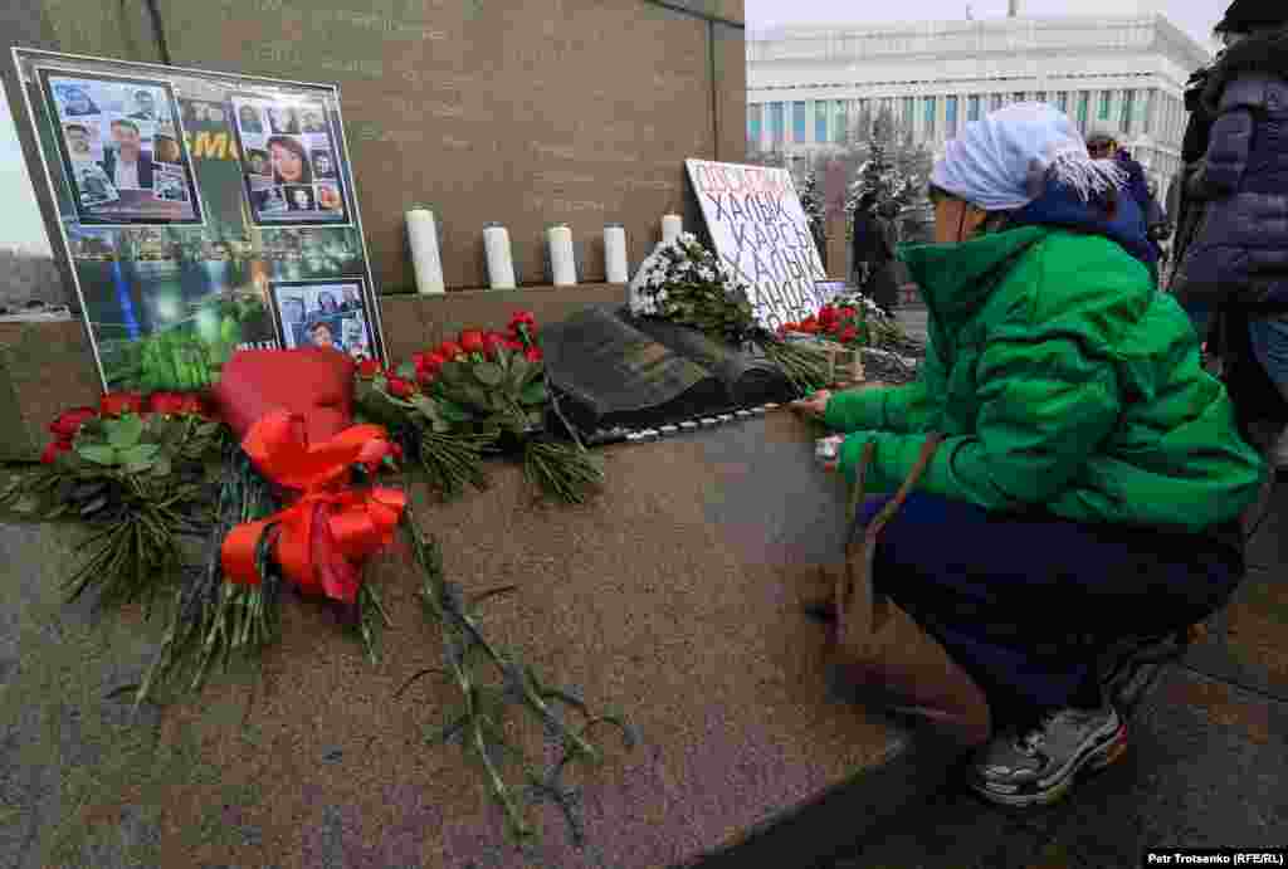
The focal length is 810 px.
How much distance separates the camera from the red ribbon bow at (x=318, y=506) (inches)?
Around 42.0 in

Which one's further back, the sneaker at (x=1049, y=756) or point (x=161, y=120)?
Point (x=161, y=120)

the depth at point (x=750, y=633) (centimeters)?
Around 114.1 cm

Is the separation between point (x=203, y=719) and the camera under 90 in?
Yep

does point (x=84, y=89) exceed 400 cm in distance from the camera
Nope

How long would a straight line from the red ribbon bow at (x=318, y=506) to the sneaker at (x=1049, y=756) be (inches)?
Around 39.7 in

